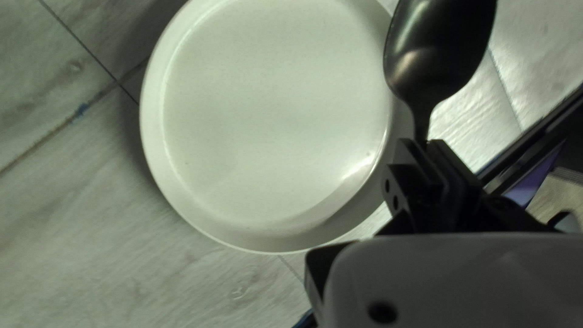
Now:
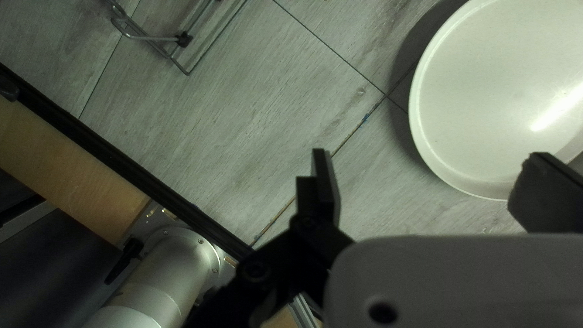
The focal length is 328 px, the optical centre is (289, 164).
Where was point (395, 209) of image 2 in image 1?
[123, 256]
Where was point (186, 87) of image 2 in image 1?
out of view
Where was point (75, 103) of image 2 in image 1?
out of view
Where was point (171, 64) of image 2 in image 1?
out of view
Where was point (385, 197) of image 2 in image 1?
[107, 237]
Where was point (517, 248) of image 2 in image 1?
on the gripper
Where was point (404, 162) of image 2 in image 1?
[140, 187]
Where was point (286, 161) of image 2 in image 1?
out of view
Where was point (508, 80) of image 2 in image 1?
[281, 100]
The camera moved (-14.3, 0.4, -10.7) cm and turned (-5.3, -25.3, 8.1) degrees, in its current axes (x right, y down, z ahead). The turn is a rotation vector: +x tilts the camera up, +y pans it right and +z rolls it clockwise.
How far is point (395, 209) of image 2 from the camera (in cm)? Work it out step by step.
In image 1: (123, 256)
Lens distortion: small
With the camera's turn undone = (123, 256) rotated by (5.3, 25.3, -8.1) degrees = (292, 226)
Shift in x = 292 − 395 = -103 px
Pixels from centre = 292 − 289 = 3 px
Depth = (focal length × move right − pixels from centre × move ahead) ÷ shift = (328 × (-14.3) − 3 × (-10.7)) ÷ (-103) = (-4690.4 − (-32.1)) ÷ (-103) = -4658.3 ÷ (-103) = 45.2 cm
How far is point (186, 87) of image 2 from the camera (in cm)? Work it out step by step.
In image 1: out of view, so can't triangulate
Estimated depth ≈ 43.0 cm
